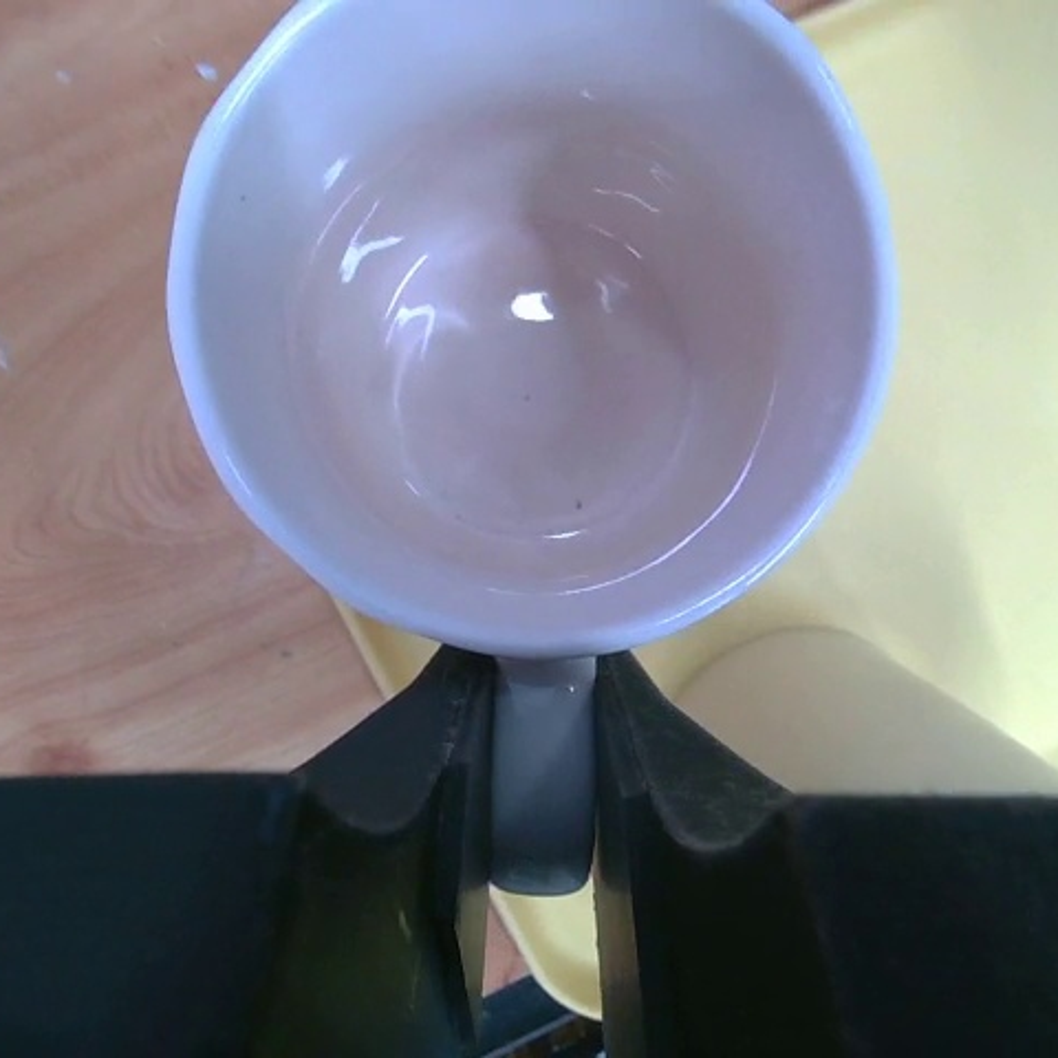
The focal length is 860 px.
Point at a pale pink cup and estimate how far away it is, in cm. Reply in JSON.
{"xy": [532, 303], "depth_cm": 13.8}
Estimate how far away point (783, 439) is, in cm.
11.6
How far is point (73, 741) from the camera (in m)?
0.206
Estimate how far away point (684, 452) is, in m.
0.135
